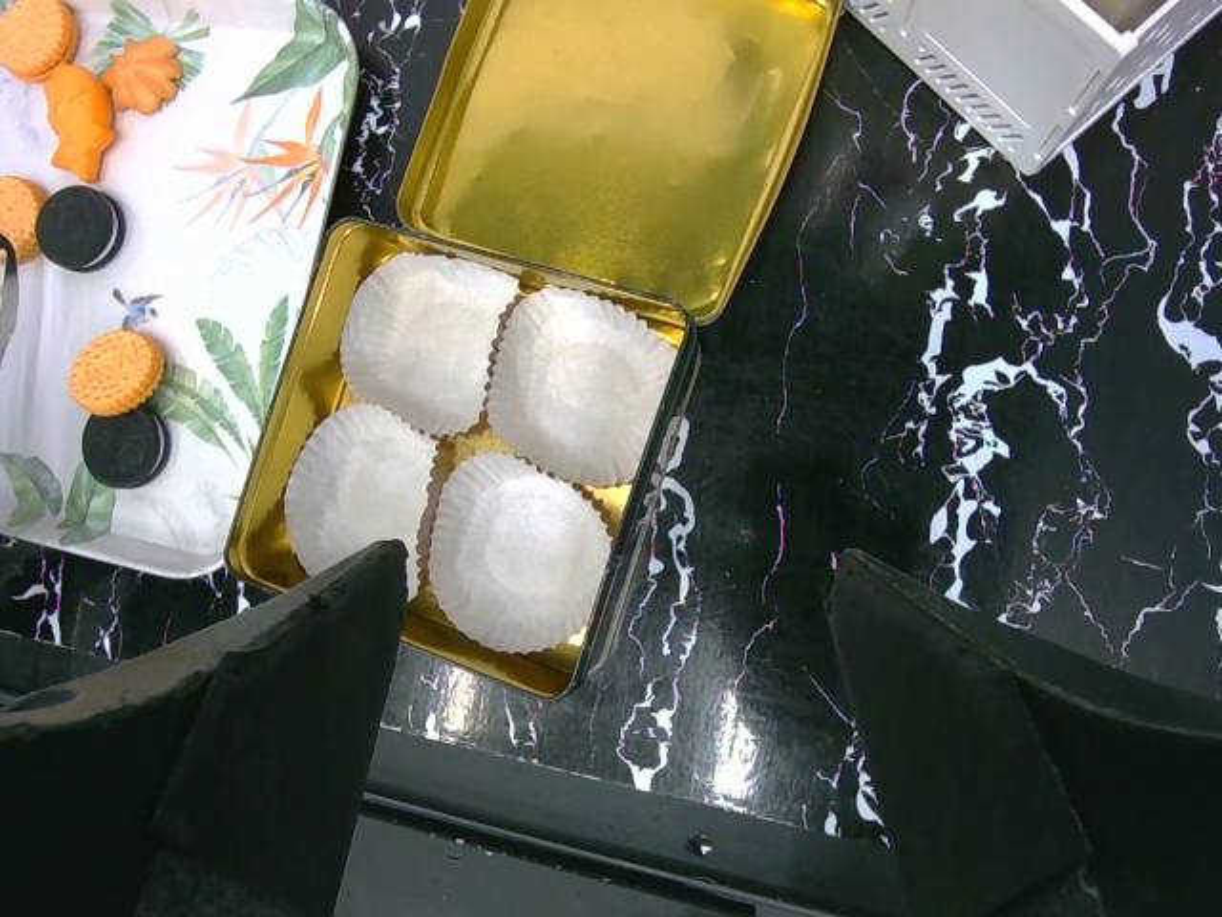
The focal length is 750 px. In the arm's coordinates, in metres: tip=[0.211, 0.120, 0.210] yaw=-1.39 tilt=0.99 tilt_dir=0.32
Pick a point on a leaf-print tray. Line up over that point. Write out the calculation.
Leaf-print tray: pixel (222, 180)
Spot straight below the gripper: (710, 554)
Offset right in the image ~ -0.254 m
Offset up in the image ~ 0.202 m
Image right, in the arm's axes = (cos(yaw), sin(yaw)) = (cos(-1.39), sin(-1.39)) = (0.180, -0.984)
Image up, in the arm's axes = (-sin(yaw), cos(yaw)) = (0.984, 0.180)
Move = offset right * image right + offset up * image up = -0.254 * (0.180, -0.984) + 0.202 * (0.984, 0.180) = (0.153, 0.286) m
New position = tip + move = (0.211, 0.120) + (0.153, 0.286) = (0.364, 0.406) m
Distance to move = sqrt(0.153**2 + 0.286**2) = 0.324 m
Already lined up (within 0.02 m)? 0.324 >= 0.02, so no
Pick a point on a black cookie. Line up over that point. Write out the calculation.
Black cookie: pixel (83, 224)
Spot straight below the gripper: (710, 554)
Offset right in the image ~ -0.328 m
Offset up in the image ~ 0.179 m
Image right, in the arm's axes = (cos(yaw), sin(yaw)) = (cos(-1.39), sin(-1.39)) = (0.180, -0.984)
Image up, in the arm's axes = (-sin(yaw), cos(yaw)) = (0.984, 0.180)
Move = offset right * image right + offset up * image up = -0.328 * (0.180, -0.984) + 0.179 * (0.984, 0.180) = (0.117, 0.355) m
New position = tip + move = (0.211, 0.120) + (0.117, 0.355) = (0.328, 0.475) m
Distance to move = sqrt(0.117**2 + 0.355**2) = 0.374 m
Already lined up (within 0.02 m)? 0.374 >= 0.02, so no
